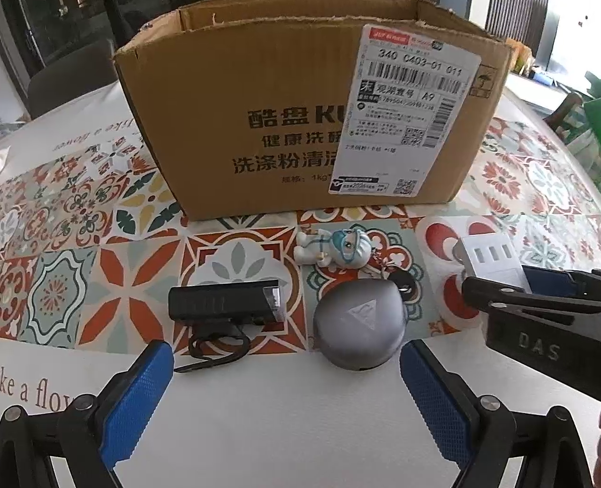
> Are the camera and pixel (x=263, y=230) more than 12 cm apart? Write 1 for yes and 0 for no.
1
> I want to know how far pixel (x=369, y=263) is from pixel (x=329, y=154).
8.2 cm.
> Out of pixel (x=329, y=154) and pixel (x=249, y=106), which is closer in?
Pixel (x=249, y=106).
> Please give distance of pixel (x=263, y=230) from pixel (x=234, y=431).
14.7 cm.
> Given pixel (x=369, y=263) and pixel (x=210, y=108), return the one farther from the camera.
Pixel (x=369, y=263).
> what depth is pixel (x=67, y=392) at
14.8 cm.
